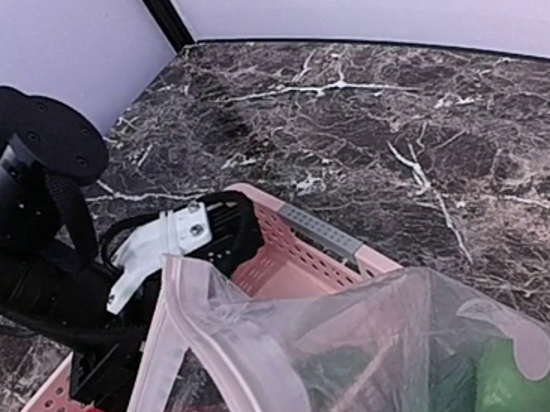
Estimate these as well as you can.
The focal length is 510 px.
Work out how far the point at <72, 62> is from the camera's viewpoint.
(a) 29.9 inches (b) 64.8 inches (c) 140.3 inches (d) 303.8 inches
a
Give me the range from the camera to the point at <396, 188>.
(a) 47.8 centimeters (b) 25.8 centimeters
a
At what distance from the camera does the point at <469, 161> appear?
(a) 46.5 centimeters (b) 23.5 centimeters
a
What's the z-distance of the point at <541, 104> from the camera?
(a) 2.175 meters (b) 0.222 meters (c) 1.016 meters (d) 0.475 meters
d
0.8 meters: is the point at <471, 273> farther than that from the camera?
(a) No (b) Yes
a
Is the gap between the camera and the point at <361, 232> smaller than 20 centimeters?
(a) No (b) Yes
a
